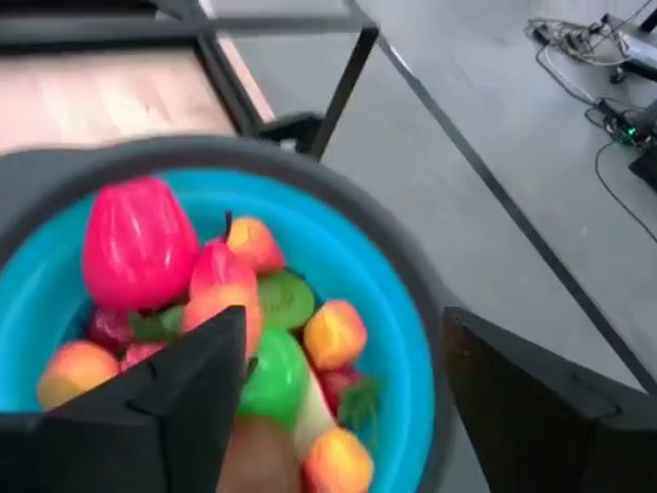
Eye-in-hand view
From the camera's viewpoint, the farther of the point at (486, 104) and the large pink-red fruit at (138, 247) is the point at (486, 104).
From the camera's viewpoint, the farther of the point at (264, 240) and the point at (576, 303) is the point at (576, 303).
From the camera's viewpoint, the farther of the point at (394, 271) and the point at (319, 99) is the point at (319, 99).
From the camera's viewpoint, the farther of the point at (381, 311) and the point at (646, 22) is the point at (646, 22).
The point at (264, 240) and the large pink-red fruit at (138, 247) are 2.4 inches apart.
